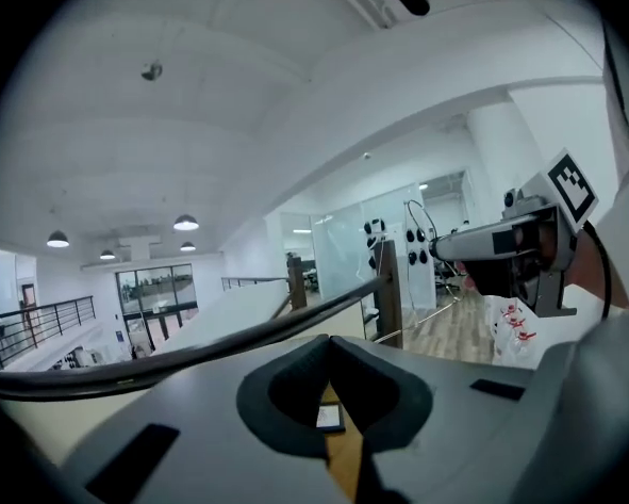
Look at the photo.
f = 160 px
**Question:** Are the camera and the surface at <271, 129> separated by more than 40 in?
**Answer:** Yep.

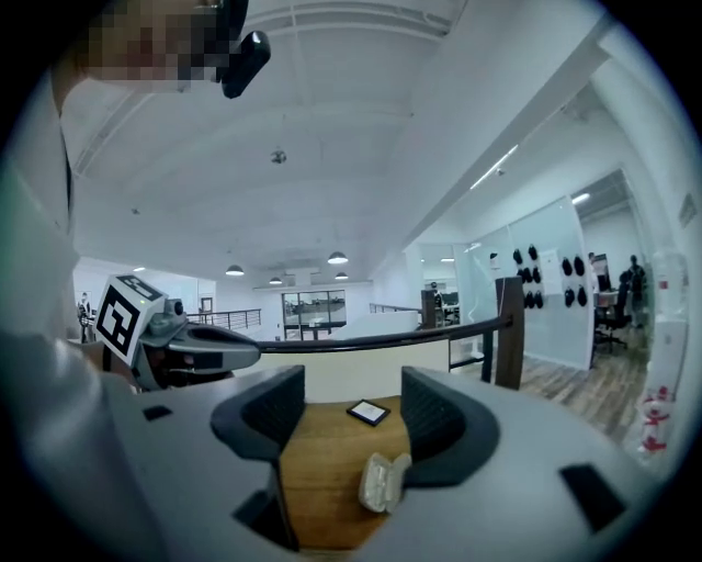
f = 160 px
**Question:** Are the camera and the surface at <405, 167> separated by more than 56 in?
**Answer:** Yep.

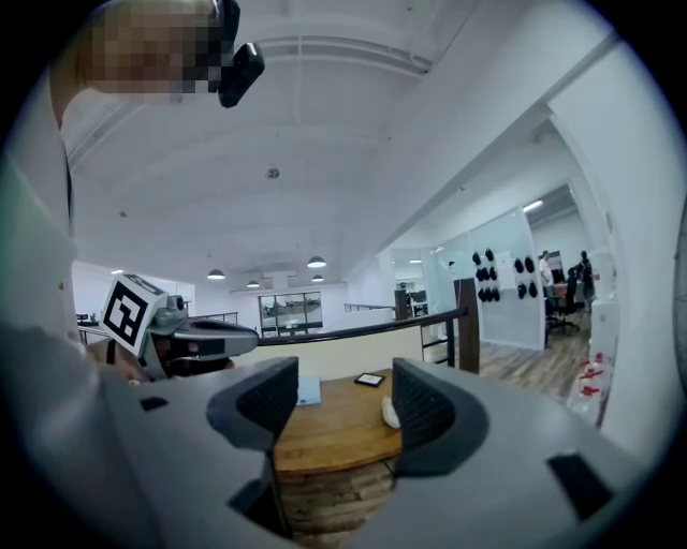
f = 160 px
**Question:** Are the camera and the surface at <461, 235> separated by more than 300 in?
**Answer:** Nope.

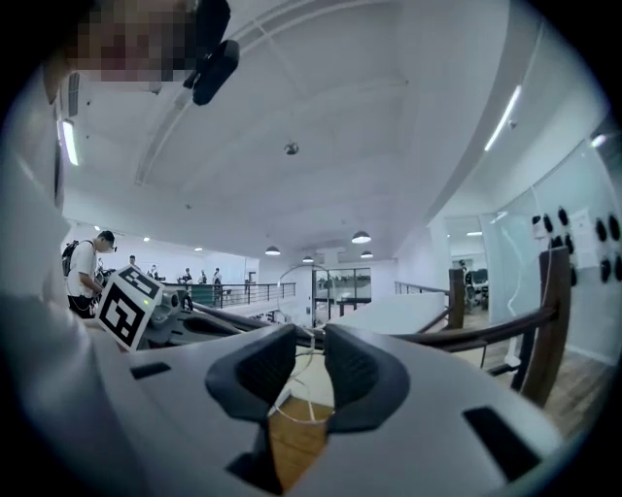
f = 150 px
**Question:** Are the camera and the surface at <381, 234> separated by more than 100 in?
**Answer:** Yep.

